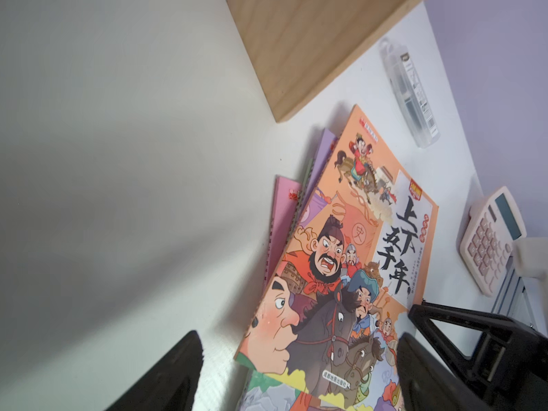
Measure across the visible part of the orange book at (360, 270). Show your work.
Physical size ~ 23.7 cm
Opposite edges: (305, 392), (406, 172)
Size in the image = sqrt((406 - 305)**2 + (392 - 172)**2) = 242 px
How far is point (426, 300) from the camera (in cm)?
28.5
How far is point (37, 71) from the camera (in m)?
0.124
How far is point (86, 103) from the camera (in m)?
0.134
